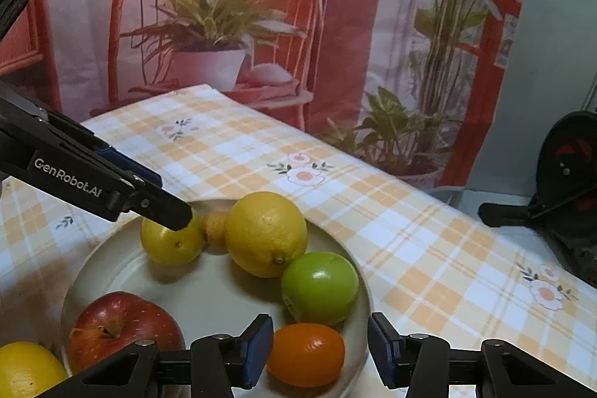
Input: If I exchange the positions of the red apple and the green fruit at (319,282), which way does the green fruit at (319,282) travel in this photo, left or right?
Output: left
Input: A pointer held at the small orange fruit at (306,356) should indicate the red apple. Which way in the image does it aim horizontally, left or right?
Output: left
